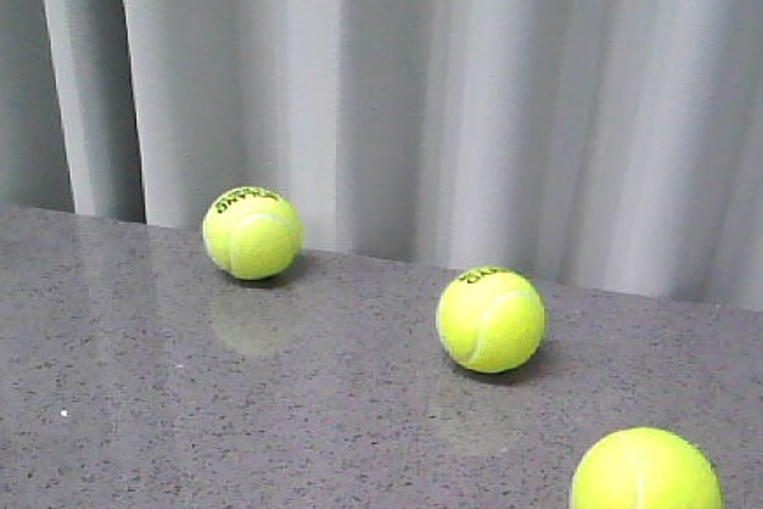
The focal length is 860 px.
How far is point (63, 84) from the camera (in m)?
0.674
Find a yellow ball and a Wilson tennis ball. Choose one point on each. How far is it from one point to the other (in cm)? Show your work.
Yellow ball: at (648, 499), depth ~ 37.0 cm
Wilson tennis ball: at (251, 228), depth ~ 59.9 cm
Gap in the image plane ~ 27.0 cm
Depth gap = 59.9 - 37.0 = 22.9 cm
Straight-line distance = sqrt(gap in the image plane**2 + depth gap**2) = sqrt(27.0**2 + 22.9**2) = 35.4 cm
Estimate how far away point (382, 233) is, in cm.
70.7
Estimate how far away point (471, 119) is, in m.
0.634
